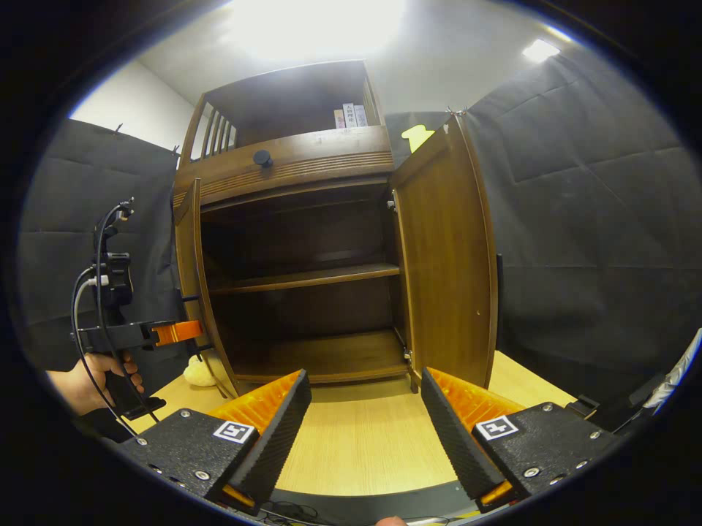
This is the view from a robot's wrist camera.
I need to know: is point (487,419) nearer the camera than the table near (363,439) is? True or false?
True.
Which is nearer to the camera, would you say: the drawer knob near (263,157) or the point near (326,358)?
The drawer knob.
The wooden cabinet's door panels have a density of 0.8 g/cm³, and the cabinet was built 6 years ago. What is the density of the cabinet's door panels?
0.8 g/cm³
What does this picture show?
It shows a wide-angle view of an open, dark brown wooden cabinet, seen from behind a pair of black and orange gripper jaws.
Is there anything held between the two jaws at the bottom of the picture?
No, the jaws at the bottom are open and empty.
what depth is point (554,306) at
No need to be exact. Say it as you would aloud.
Fifty-six centimetres.
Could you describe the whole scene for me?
A brown wooden cabinet with both doors open stands on a light wood surface, with dark cloth hung on the walls around it. Black and orange gripper jaws reach in from the bottom, and on the left a hand holds another gripper device near the left door. Bright lights shine from the ceiling above.
